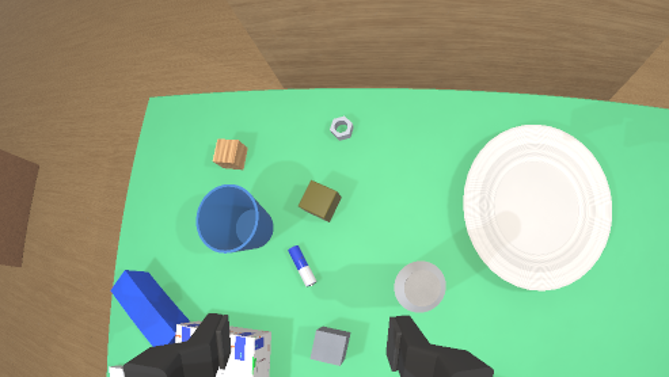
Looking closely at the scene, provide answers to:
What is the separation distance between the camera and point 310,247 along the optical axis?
446mm

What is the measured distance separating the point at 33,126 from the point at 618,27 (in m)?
2.468

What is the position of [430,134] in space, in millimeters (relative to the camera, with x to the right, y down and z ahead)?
(121, -66, 451)

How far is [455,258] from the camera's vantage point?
41.2 cm

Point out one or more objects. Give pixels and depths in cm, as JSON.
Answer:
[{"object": "battery", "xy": [301, 266], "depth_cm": 42.8}, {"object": "nut", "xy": [342, 122], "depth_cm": 47.0}, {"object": "plate", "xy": [538, 208], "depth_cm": 40.2}, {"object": "cube", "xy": [330, 346], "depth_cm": 38.1}, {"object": "bottle", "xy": [419, 286], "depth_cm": 29.0}, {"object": "cup", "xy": [232, 220], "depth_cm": 45.7}]

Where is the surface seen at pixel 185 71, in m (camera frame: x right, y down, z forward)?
(-0.596, -0.469, 1.351)

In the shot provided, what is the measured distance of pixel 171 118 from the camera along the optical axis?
0.531m

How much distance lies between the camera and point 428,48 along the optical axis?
0.928 meters

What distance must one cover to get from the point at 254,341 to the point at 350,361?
11.6cm

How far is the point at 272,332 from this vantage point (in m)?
0.429

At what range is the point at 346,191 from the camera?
17.87 inches

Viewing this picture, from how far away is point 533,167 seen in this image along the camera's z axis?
1.356 feet

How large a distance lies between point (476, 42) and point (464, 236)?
667 mm

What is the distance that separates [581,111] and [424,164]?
238 millimetres

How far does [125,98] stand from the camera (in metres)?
1.387

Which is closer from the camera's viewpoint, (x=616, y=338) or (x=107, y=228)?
(x=616, y=338)
